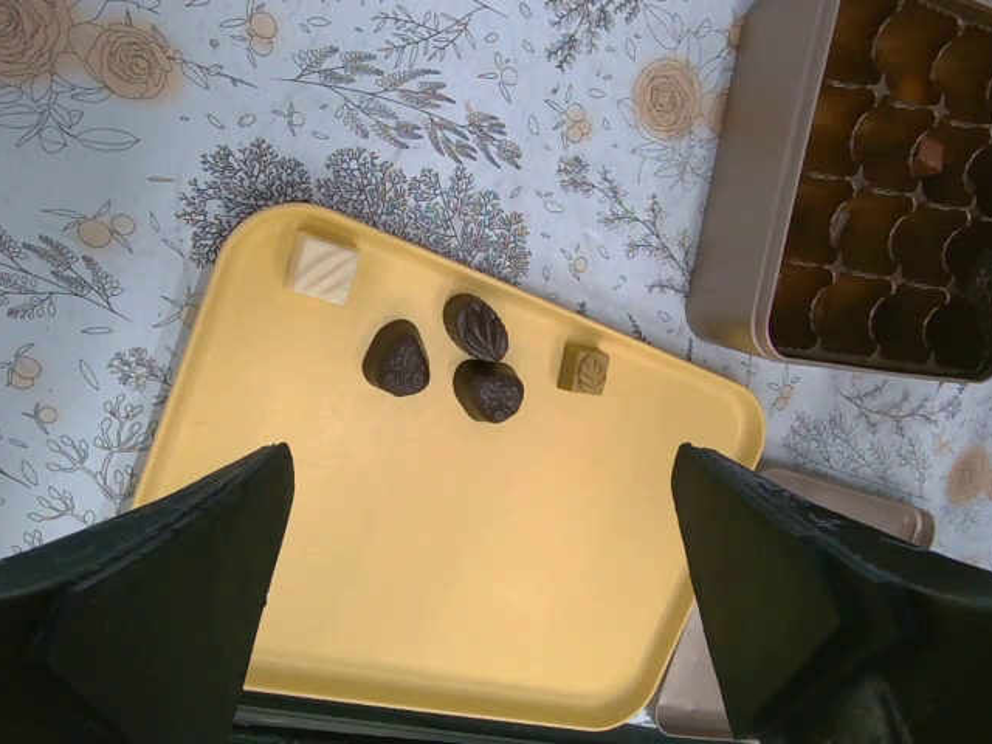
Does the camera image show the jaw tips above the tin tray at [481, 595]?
Yes.
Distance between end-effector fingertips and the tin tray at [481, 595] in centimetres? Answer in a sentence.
It's 22.9 cm.
